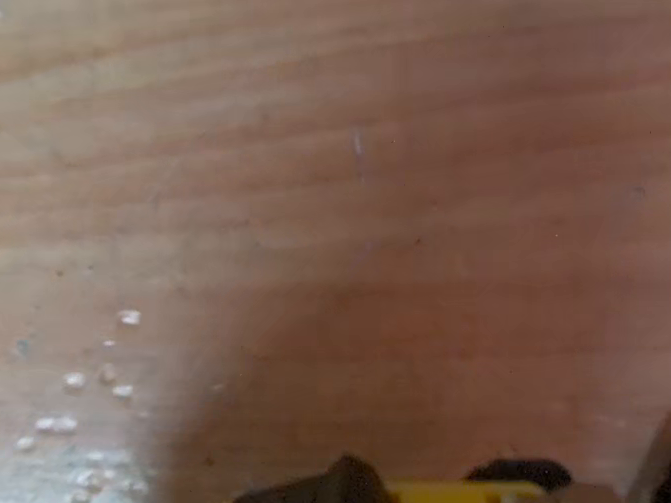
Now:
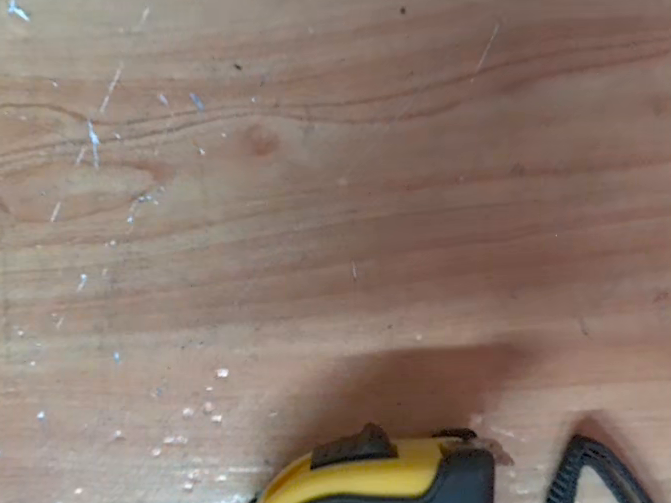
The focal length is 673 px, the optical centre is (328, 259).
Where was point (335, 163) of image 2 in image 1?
out of view
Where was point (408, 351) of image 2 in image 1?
[450, 284]
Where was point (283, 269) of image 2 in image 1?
[231, 138]
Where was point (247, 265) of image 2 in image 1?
[166, 130]
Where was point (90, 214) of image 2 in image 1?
out of view
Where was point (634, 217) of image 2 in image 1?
out of view
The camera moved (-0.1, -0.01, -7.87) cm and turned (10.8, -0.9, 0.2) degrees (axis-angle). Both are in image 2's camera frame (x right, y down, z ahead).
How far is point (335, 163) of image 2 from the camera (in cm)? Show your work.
Match in image 1: out of view, so can't triangulate
Depth ≈ 18.2 cm
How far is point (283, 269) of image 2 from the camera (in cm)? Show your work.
Match in image 1: (231, 138)
Lens distortion: small, but non-square pixels can throw off triangulation
Depth ≈ 18.2 cm
